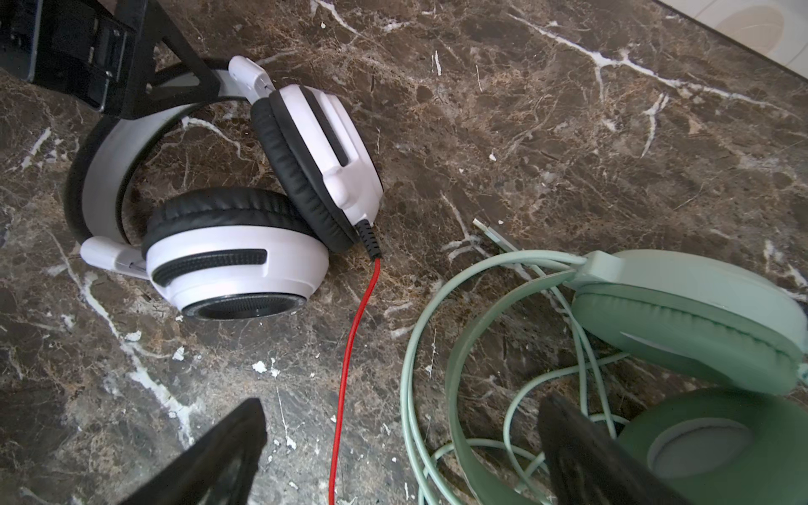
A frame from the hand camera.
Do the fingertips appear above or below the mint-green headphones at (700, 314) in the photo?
Below
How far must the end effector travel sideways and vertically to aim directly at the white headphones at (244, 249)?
Left by 79 mm / up by 22 mm
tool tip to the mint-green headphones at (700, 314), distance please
153 mm
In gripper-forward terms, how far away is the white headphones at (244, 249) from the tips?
68 mm
